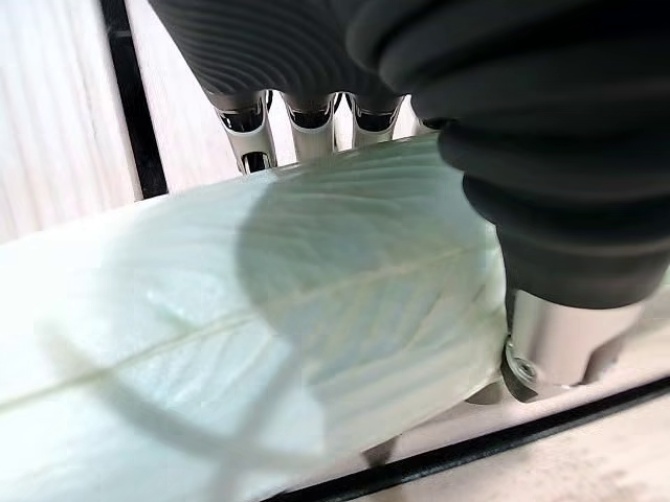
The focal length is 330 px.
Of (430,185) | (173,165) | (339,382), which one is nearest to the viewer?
(339,382)

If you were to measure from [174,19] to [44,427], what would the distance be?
0.092m

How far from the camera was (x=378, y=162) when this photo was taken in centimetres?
10.6

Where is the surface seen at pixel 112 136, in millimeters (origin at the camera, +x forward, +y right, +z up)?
(123, -85, 50)

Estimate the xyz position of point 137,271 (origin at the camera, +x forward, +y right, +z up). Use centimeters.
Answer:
(9.1, -5.6, 0.0)

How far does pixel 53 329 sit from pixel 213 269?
4.1 centimetres

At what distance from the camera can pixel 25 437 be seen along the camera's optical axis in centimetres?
7.3

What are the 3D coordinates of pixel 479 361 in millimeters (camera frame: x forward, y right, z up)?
(79, 33, -22)

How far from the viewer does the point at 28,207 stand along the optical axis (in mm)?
120

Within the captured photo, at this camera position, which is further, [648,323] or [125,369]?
[648,323]

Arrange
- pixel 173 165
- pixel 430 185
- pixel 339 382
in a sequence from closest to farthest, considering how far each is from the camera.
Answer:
pixel 339 382 → pixel 430 185 → pixel 173 165

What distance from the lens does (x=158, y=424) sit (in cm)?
7.6

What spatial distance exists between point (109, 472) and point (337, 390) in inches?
2.06

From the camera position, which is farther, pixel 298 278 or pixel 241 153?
pixel 241 153

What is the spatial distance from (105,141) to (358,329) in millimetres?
120

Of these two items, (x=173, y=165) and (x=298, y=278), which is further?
(x=173, y=165)

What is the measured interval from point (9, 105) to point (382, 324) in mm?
153

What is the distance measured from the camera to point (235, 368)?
0.079 meters

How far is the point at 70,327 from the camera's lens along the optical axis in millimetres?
85

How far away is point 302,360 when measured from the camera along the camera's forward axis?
7.6cm

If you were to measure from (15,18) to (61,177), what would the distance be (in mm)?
58

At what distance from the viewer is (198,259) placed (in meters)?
0.092

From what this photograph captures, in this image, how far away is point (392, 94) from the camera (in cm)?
9.3
